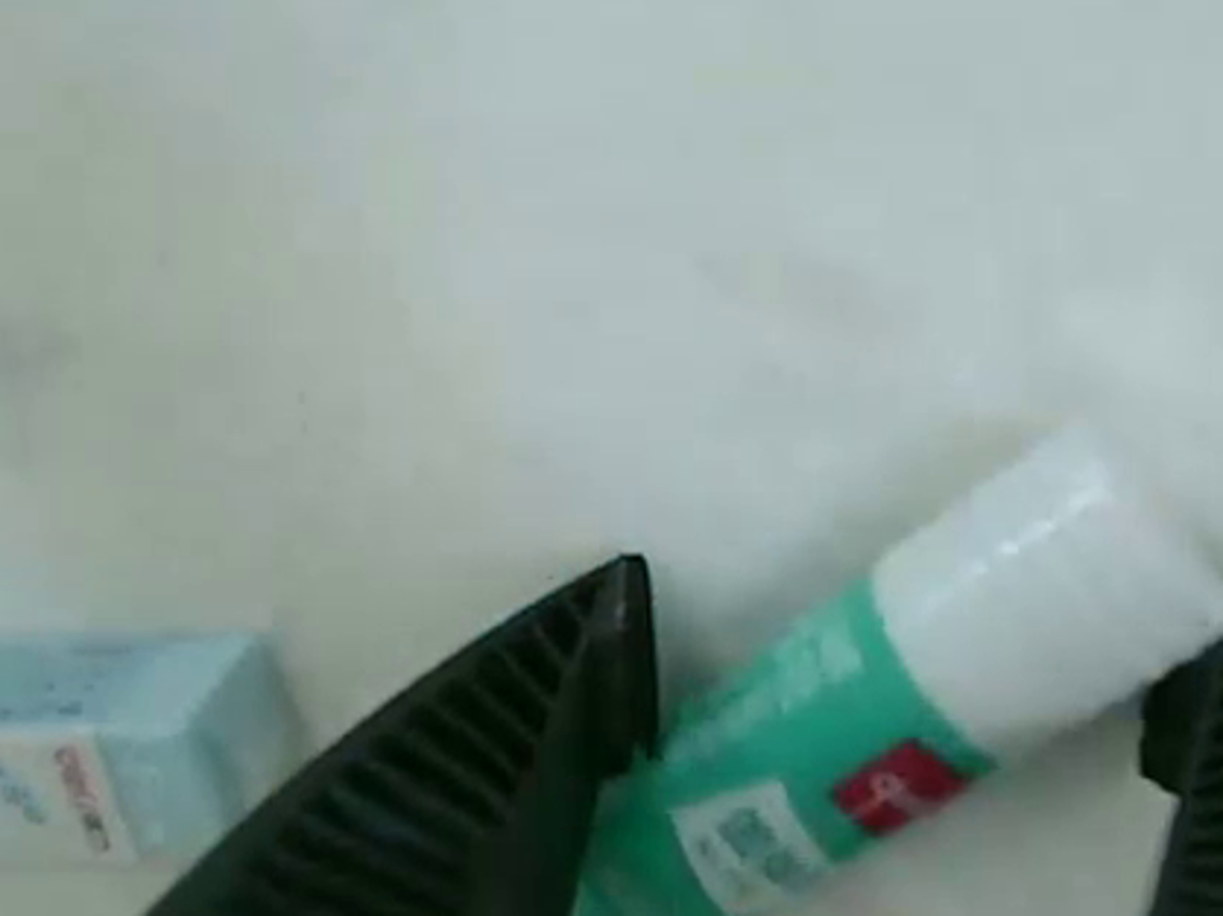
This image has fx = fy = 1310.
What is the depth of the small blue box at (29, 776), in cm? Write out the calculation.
Real span ≈ 2.3 cm
Opposite edges: (25, 639), (32, 864)
Span in the image = √((32 − 25)² + (864 − 639)²) = 225 px
Depth = focal length × real span / span in the image = 1310 × 2.3 / 225 = 13.4 cm
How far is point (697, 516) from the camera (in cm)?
12.9
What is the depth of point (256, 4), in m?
0.115
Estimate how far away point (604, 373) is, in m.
0.125
